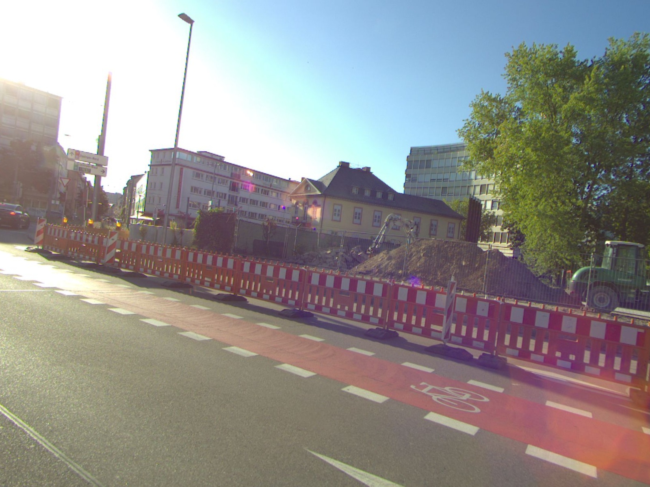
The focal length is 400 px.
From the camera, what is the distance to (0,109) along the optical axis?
63.6 meters

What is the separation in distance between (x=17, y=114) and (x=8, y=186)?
12.5 m

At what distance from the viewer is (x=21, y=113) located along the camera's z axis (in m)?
65.6

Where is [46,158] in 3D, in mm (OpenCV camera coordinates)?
(-42002, -12275, 62829)

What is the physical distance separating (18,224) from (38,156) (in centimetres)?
4138

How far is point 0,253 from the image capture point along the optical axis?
1423cm

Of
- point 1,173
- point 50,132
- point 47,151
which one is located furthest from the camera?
point 50,132

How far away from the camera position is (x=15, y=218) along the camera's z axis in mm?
28137

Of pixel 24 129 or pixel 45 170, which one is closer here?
pixel 45 170

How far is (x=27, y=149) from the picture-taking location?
6271 centimetres

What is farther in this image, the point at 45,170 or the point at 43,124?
the point at 43,124

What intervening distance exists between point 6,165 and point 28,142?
528cm

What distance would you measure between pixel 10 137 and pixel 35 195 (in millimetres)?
8777

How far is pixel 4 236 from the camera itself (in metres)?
22.1

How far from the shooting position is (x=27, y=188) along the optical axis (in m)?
60.7

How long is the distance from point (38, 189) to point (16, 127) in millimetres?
11756

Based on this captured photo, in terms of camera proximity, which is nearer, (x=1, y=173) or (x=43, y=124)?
(x=1, y=173)

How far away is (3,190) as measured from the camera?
64705 mm

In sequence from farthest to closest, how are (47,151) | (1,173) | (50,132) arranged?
(50,132)
(47,151)
(1,173)

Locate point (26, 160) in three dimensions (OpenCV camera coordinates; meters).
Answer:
(-43.80, -11.56, 61.13)

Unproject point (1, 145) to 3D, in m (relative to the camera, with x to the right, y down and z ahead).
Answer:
(-49.39, -14.14, 63.87)

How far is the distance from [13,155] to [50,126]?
280 inches

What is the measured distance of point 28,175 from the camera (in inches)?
2368
